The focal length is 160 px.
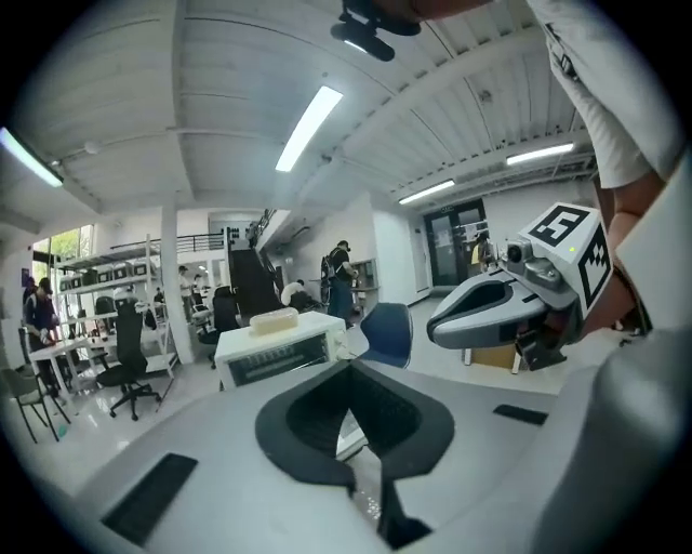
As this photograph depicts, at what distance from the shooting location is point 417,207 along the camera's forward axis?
171.19 inches

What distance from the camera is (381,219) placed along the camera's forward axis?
353.7cm

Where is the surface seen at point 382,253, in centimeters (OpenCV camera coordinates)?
(76.9, -53.4, 352.8)

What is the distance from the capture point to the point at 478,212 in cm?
354.3

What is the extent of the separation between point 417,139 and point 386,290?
9.482ft

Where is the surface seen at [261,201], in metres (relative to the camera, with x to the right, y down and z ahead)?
(-1.669, -1.480, 2.793)

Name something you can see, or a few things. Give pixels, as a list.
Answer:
- oven (276, 351)

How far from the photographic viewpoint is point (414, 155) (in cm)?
223.3

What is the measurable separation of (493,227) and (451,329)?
16.508 ft

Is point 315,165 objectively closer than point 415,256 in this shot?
Yes

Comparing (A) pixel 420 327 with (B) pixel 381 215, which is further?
(B) pixel 381 215

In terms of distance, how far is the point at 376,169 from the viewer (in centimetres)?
263.9

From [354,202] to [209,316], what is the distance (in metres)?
3.89

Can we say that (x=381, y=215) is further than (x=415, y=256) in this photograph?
No

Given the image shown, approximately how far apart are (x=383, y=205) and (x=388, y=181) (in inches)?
23.69

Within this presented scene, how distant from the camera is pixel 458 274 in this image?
421.0cm

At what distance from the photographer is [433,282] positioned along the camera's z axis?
4825 mm

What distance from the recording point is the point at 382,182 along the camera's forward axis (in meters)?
3.14
